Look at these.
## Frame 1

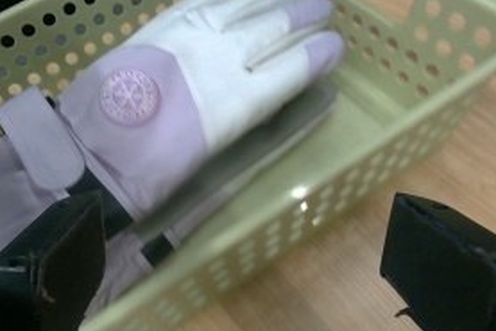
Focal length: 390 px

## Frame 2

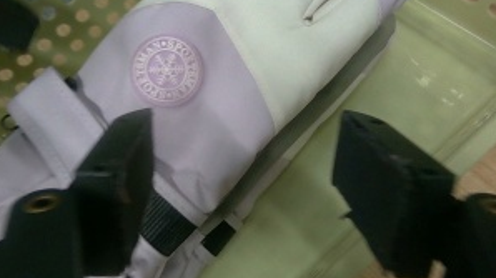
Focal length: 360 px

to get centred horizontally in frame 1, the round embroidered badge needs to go right.
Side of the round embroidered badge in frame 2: left.
